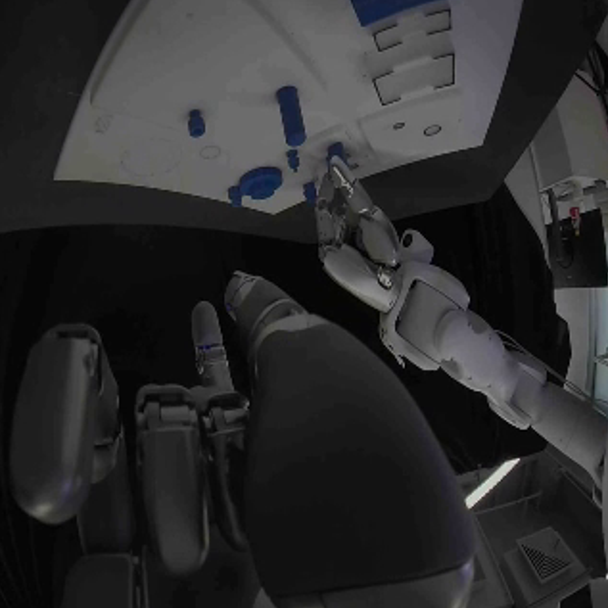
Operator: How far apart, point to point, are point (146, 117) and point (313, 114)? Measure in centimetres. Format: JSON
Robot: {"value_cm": 15.3}
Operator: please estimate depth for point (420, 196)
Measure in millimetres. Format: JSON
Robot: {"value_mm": 564}
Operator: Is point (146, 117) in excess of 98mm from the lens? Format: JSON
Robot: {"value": true}
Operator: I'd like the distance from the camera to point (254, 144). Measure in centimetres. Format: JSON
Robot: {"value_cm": 26.8}
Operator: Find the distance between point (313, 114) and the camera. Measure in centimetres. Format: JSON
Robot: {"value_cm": 23.7}
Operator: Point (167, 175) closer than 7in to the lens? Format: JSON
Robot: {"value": false}
